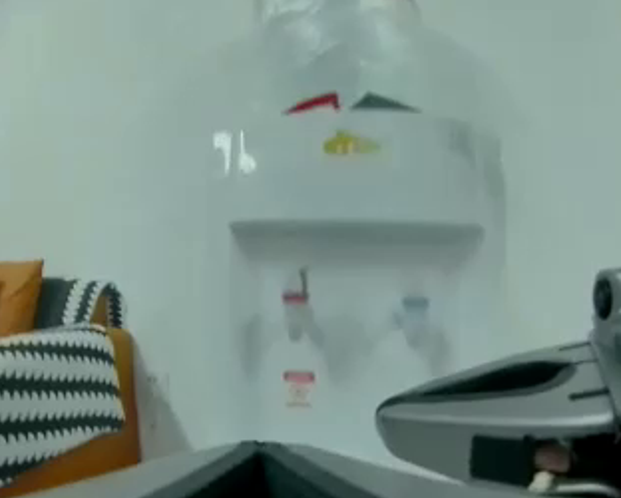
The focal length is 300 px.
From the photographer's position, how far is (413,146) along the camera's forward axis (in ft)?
0.976

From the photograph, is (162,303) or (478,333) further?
(162,303)

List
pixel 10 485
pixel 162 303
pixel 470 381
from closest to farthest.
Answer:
1. pixel 470 381
2. pixel 10 485
3. pixel 162 303

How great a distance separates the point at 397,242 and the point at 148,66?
73.2 centimetres

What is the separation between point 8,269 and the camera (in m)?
0.544

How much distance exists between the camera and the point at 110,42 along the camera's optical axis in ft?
2.144

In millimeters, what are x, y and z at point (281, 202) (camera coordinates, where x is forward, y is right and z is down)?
(300, -28, -47)

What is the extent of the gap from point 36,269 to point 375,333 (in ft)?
2.703

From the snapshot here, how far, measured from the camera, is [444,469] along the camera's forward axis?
0.265 ft

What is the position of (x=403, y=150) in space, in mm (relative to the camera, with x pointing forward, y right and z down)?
(296, 92, -98)

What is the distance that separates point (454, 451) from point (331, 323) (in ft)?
0.764

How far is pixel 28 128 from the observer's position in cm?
66.9

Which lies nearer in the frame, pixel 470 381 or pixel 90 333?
pixel 470 381

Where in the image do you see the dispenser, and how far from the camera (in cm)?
[355,186], 29.3 cm

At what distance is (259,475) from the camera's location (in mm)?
84

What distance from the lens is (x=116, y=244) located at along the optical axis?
2.045ft

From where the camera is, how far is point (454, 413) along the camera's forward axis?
8.2 centimetres

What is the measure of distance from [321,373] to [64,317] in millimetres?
657
